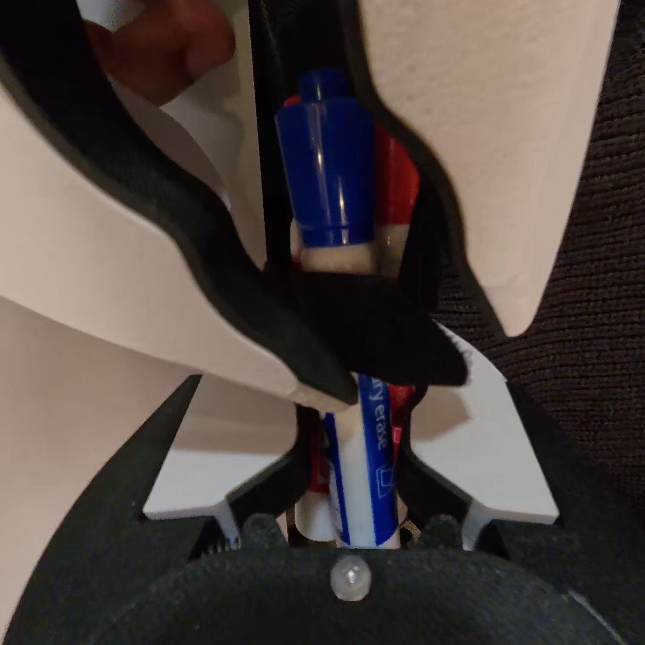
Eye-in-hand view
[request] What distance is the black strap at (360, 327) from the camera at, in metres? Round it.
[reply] Approximately 0.07 m
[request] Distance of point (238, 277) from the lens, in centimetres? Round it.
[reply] Approximately 5 cm
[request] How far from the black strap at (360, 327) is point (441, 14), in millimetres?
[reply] Approximately 45 mm
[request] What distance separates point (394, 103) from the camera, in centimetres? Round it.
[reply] Approximately 3 cm
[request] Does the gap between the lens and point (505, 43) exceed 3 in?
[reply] No
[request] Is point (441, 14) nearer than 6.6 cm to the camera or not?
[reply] Yes
